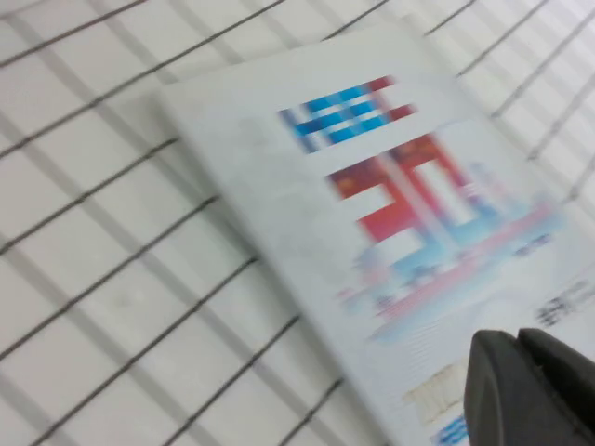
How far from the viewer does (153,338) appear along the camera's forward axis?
31.4cm

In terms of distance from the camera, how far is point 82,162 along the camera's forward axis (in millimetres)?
339

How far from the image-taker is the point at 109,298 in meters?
0.315

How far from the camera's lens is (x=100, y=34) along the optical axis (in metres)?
0.374

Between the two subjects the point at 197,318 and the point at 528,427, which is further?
the point at 197,318

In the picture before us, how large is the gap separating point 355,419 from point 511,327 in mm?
131

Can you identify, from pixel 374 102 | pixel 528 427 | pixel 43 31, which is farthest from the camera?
pixel 374 102

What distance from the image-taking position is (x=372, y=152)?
0.411 m

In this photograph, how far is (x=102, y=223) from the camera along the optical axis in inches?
12.96

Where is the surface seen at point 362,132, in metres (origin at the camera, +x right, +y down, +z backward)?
(0.050, -0.073, -0.416)

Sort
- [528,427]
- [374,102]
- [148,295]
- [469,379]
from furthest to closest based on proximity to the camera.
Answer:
[374,102], [148,295], [469,379], [528,427]

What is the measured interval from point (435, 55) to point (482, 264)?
19.5 centimetres

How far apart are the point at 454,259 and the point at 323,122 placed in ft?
0.444

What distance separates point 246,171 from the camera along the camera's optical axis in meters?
0.375

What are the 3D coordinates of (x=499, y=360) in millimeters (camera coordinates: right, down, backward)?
(35, 22, -95)

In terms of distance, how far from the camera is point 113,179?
342 millimetres

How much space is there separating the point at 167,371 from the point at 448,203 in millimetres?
230

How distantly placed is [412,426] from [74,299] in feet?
0.685

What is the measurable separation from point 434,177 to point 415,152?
0.024m

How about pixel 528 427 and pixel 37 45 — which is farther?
pixel 37 45

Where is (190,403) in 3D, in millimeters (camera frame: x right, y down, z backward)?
(-57, 95, -308)

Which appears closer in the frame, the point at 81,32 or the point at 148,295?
the point at 148,295

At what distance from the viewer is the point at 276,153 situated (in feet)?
1.270
